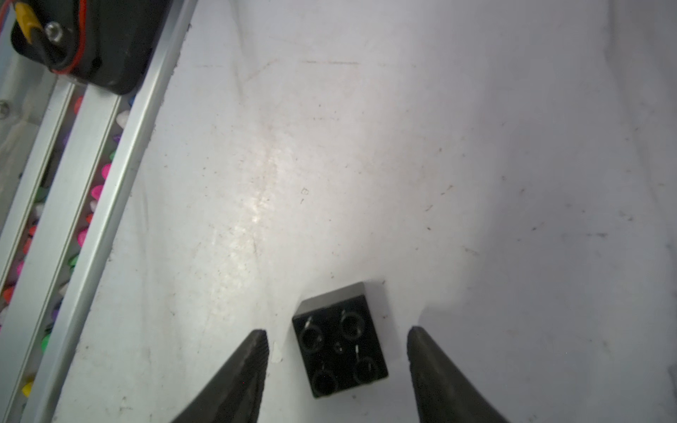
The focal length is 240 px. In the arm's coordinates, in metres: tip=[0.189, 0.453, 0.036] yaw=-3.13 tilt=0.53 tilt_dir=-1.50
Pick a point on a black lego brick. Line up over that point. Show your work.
Black lego brick: at (339, 340)
Where the gripper would land: (336, 341)
Gap right in the picture ≈ 0.001 m
Gap up in the picture ≈ 0.000 m
Picture right, in the arm's axes = (cos(yaw), sin(yaw)) = (cos(-3.13), sin(-3.13)) = (-1.000, -0.012)
Picture up, in the arm's axes = (-sin(yaw), cos(yaw)) = (0.012, -1.000)
Move = gap right · picture right + gap up · picture up = 0.001 · (-1.000, -0.012) + 0.000 · (0.012, -1.000) = (-0.001, 0.000) m
Goal = tip + move = (0.189, 0.453) + (-0.001, 0.000) = (0.188, 0.453) m
Distance to move = √((-0.001)² + 0.000²) = 0.001 m
Lined up before the move (within 0.02 m)? 0.001 < 0.02, so yes
